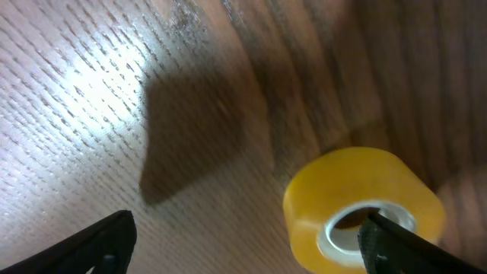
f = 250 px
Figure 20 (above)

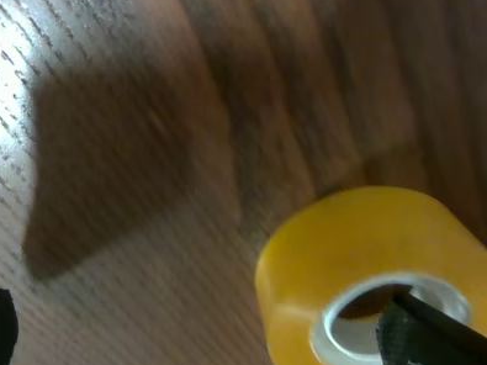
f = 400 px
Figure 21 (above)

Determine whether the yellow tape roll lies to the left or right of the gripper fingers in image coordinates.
right
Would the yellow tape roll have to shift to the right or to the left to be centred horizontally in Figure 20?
left
